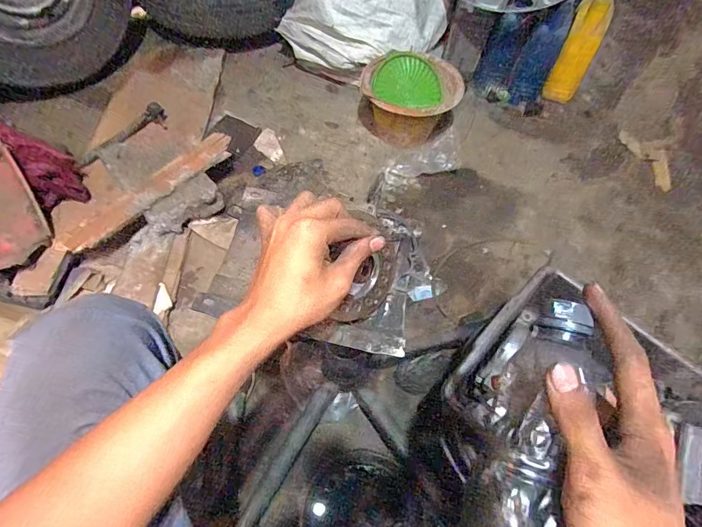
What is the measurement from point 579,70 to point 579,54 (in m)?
0.041

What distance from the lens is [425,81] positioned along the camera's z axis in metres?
1.031

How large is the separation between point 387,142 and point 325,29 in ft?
1.140

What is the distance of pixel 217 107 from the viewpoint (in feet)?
3.775

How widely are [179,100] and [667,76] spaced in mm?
1581

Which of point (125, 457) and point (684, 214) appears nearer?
point (125, 457)

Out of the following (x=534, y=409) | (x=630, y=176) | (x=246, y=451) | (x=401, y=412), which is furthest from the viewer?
(x=630, y=176)

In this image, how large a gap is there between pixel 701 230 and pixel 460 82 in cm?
71.7

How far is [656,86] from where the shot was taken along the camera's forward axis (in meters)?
1.328

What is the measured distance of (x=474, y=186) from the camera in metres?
1.057

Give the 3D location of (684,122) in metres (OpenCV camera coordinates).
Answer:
(1.006, -0.424, 1.221)

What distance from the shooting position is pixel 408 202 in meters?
1.027

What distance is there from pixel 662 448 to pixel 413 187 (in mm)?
879

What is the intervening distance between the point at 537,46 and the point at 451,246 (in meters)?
0.625

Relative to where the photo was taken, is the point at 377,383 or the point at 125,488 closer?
the point at 125,488

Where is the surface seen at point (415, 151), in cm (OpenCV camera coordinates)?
(17.3, -30.1, 108.8)

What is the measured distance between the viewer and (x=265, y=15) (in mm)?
1326

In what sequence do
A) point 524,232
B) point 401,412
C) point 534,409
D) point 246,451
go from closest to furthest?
point 534,409 → point 246,451 → point 401,412 → point 524,232

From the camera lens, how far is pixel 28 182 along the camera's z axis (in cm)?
82.3

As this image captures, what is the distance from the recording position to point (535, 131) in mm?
1220

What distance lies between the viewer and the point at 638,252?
99.5cm

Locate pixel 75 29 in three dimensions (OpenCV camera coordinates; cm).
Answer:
(-76.5, -65.0, 112.6)
